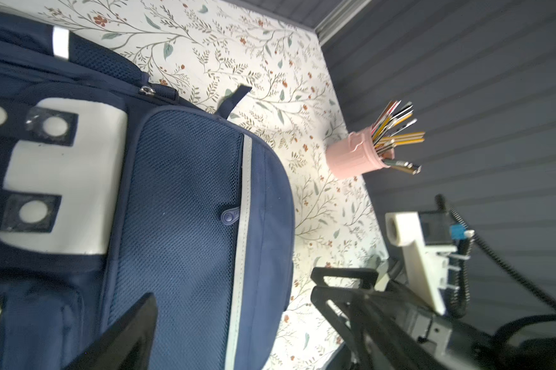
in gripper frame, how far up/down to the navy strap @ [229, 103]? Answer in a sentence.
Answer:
The up/down offset of the navy strap @ [229, 103] from the tool axis, in the end effector's frame, is 3.2 centimetres up.
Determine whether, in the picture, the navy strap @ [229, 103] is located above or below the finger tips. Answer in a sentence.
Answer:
The navy strap @ [229, 103] appears above the finger tips in the picture.
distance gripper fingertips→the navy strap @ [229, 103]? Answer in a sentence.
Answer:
Measured at the fingertips, my distance to the navy strap @ [229, 103] is 35.1 centimetres.
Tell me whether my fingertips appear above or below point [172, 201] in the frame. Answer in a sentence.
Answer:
In the frame, the fingertips are below point [172, 201].
